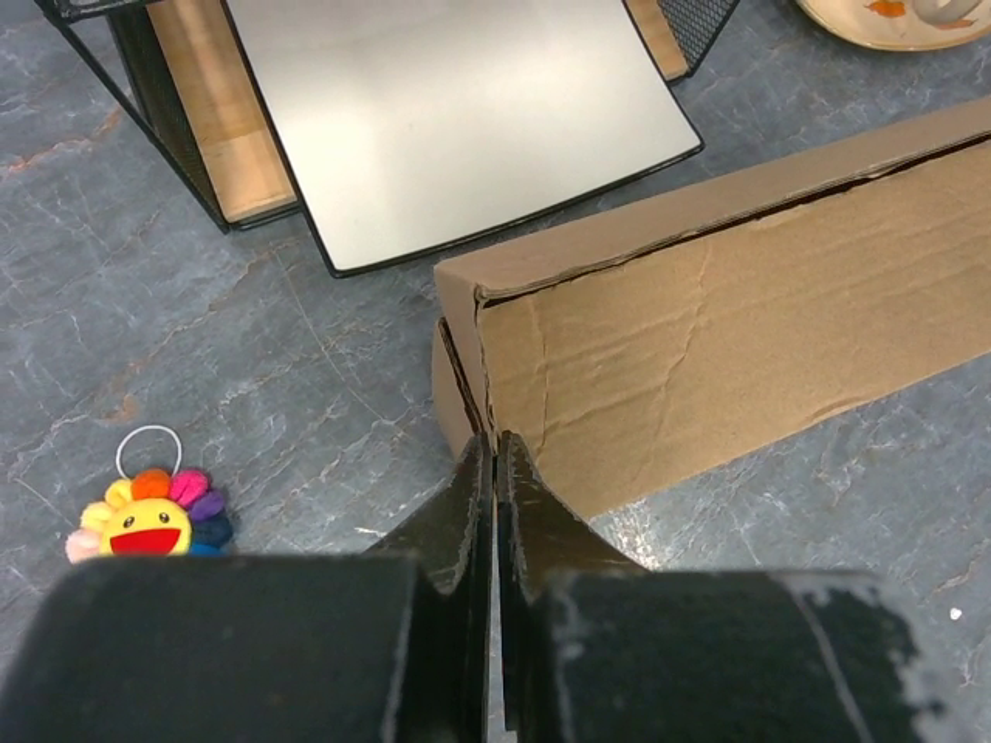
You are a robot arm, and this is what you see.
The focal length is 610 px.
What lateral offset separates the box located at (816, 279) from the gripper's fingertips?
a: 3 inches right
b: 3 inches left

a

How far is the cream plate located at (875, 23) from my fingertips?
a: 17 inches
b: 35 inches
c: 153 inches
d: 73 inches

a

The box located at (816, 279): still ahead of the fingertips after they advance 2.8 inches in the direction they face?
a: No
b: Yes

a

